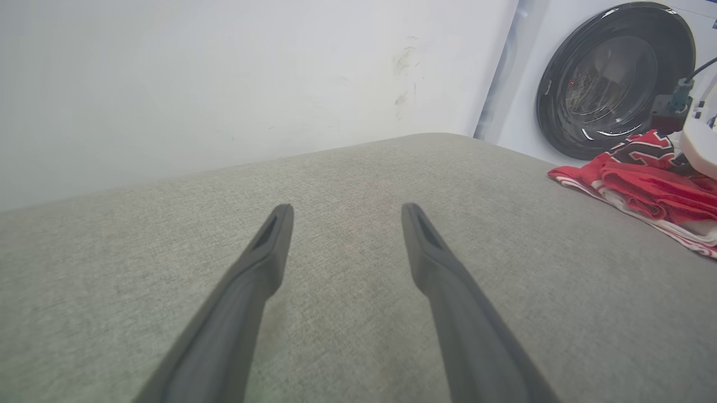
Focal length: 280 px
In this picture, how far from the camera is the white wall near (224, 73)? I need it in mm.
425 mm
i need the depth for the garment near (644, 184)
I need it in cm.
28.7 cm
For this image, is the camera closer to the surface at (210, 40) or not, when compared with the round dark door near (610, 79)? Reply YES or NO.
YES
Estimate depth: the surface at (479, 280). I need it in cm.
16.9 cm
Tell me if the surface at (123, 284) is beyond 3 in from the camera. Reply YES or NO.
YES
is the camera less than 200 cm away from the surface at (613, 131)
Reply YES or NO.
YES
